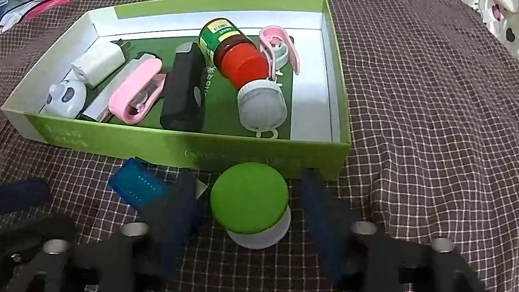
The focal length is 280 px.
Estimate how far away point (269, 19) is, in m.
0.232
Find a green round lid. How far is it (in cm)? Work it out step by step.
Position in the image: (248, 198)
Edge pixels: (210, 198), (288, 198)
Apparent size = 288 - 210 = 78 px
True size ≈ 3.3 cm
Distance = focal length · true size / apparent size = 280 · 3.3 / 78 = 11.8 cm
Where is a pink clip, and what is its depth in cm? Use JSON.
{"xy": [133, 99], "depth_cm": 16.7}
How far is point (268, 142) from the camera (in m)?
0.121
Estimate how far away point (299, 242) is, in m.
0.121
